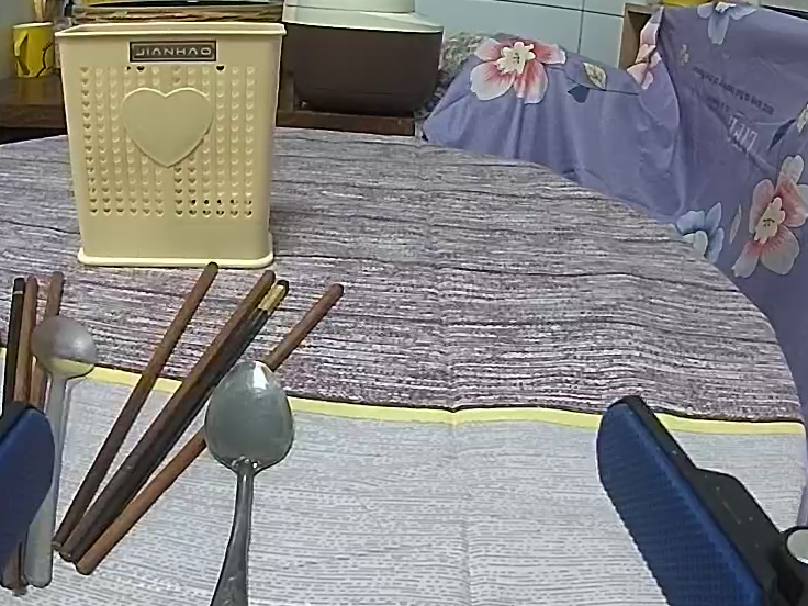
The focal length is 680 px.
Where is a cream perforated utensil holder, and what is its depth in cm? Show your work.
Pixel: (167, 104)
Opposite edges: (69, 144), (272, 144)
Apparent span = 272 − 69 = 203 px
Real span ≈ 13.2 cm
Depth = focal length × real span ÷ apparent span = 680 × 13.2 ÷ 203 = 44.2 cm
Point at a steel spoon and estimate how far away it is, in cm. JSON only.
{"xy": [246, 412], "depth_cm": 27.0}
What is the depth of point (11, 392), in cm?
29.1
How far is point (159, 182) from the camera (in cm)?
42.6
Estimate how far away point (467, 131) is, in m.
0.945
